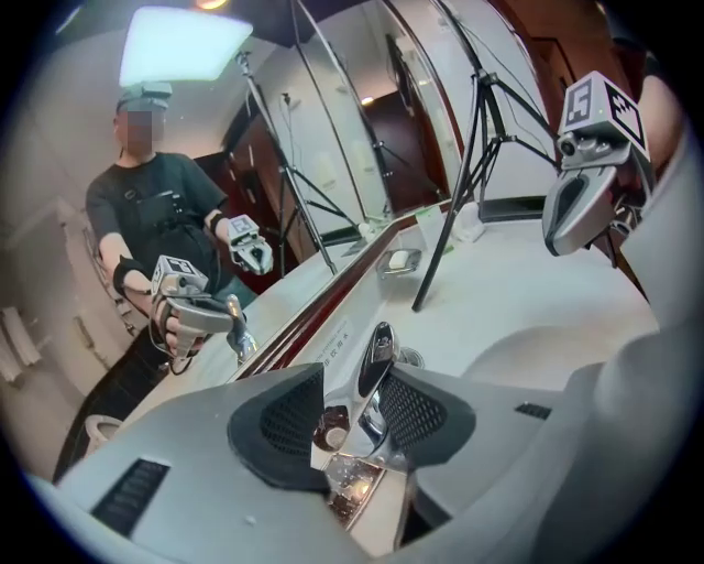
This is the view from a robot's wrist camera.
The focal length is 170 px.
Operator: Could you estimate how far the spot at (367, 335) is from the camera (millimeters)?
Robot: roughly 305 millimeters
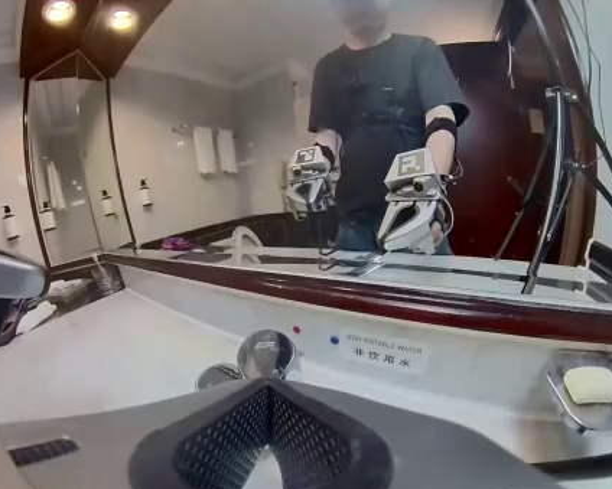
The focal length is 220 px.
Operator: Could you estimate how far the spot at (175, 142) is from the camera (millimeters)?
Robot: roughly 1328 millimeters
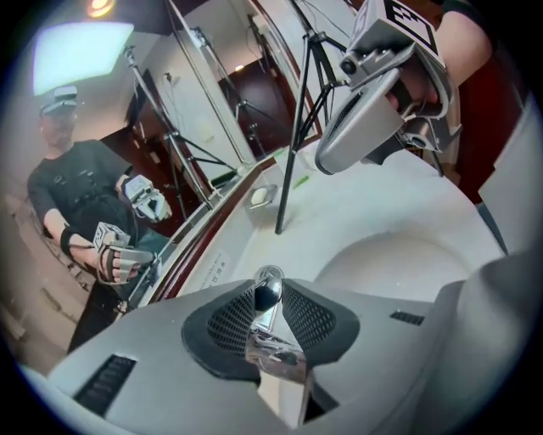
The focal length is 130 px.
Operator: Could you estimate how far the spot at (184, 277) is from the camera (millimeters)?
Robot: roughly 172 millimeters
